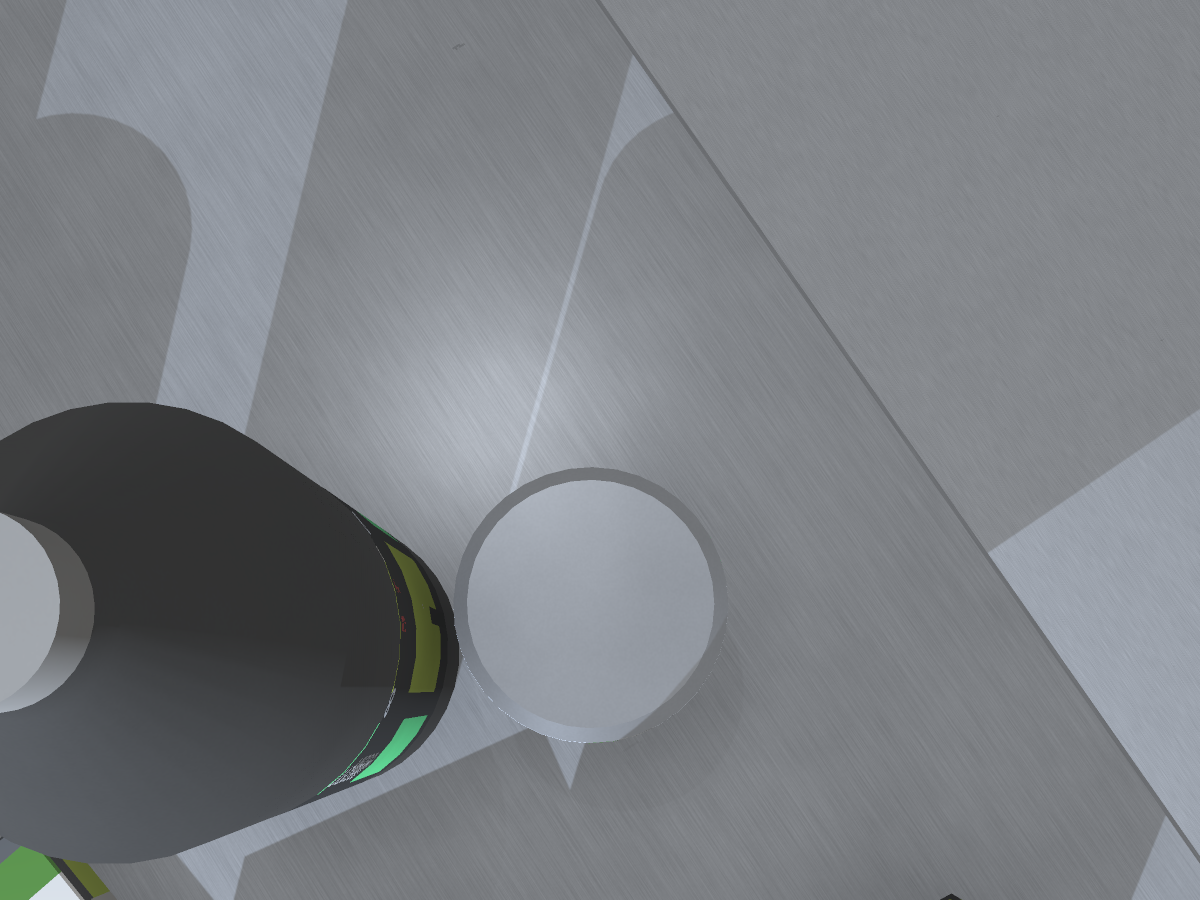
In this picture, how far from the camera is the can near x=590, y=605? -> 432 millimetres
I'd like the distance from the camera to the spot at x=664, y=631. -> 431 millimetres
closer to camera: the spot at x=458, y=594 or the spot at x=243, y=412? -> The spot at x=458, y=594
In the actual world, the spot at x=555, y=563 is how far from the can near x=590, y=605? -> 15 millimetres
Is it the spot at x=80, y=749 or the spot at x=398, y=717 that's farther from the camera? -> The spot at x=398, y=717
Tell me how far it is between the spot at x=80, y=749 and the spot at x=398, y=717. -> 153 millimetres
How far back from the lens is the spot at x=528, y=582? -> 433 millimetres
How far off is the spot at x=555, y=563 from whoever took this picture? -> 434 millimetres
